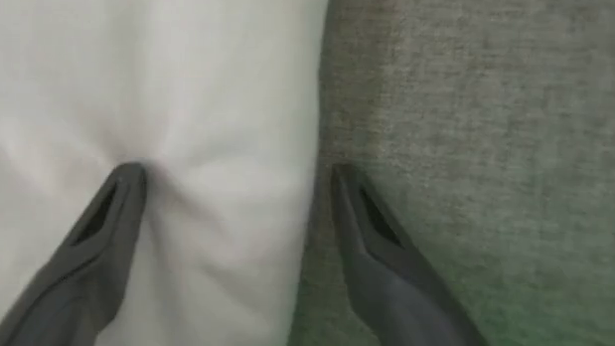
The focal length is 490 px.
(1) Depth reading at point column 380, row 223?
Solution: Approximately 9.1 centimetres
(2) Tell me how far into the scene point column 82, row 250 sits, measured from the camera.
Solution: Approximately 7.9 centimetres
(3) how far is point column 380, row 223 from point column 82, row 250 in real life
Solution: Approximately 5.1 centimetres
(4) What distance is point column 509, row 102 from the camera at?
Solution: Approximately 9.1 centimetres
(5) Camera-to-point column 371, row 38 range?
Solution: Approximately 10.0 centimetres
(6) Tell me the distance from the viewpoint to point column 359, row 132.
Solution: Approximately 9.9 centimetres
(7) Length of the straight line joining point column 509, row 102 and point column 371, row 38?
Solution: Approximately 2.8 centimetres
